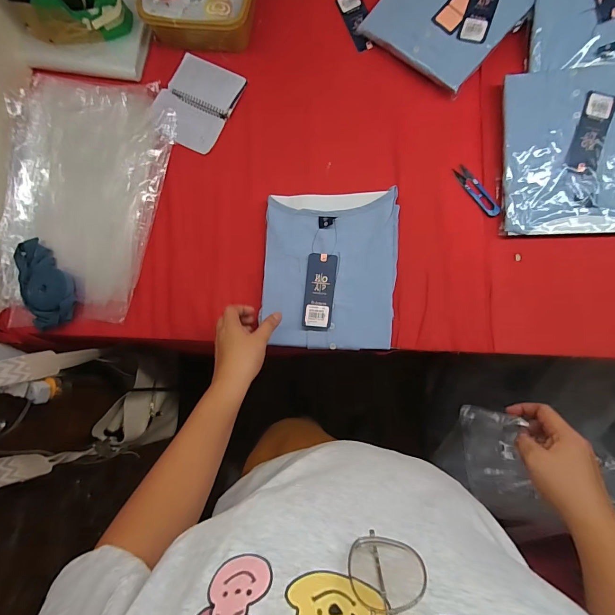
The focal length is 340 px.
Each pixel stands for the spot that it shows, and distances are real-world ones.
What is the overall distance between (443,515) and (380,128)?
576 millimetres

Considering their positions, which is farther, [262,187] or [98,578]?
[262,187]

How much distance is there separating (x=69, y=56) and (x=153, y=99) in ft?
0.737

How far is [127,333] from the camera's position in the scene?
605 millimetres

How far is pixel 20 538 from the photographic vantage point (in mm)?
547

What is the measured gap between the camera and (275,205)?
1.924ft

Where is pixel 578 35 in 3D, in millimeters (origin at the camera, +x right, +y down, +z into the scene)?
(432, -437, 569)

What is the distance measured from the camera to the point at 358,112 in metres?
0.604

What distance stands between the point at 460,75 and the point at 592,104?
0.201 m

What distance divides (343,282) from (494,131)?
0.372m

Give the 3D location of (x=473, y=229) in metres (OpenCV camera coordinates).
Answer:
(0.271, -0.130, 0.579)

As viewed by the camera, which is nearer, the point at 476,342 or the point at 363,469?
the point at 363,469

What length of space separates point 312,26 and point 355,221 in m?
0.390

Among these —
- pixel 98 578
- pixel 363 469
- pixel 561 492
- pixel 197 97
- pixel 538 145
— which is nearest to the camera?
pixel 98 578

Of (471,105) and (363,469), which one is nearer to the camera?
(363,469)

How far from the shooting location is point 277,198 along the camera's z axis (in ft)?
1.925

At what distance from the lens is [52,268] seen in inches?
24.24

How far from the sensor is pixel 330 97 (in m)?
0.605

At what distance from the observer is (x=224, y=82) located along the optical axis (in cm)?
62.4

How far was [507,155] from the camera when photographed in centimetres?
56.3

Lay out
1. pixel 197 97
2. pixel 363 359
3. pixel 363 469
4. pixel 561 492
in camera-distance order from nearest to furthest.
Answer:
1. pixel 363 469
2. pixel 561 492
3. pixel 197 97
4. pixel 363 359

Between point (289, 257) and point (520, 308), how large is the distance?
1.253 ft

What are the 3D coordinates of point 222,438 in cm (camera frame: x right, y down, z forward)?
(-10.5, 15.8, 41.2)
